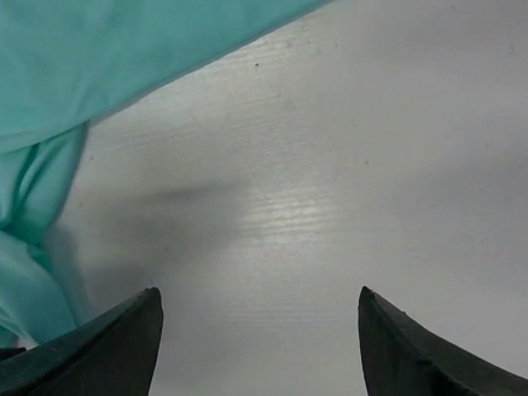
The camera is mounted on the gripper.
Prompt: Estimate the left/right move needed to align the gripper with the cloth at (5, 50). (in inches) A rough figure will do. Spell it out.
Response: Seven inches left

Prompt: Robot, how far forward along the tool axis is the cloth from your fingertips, in inches? A rough figure will do. Spell it out.
Response: Nine inches

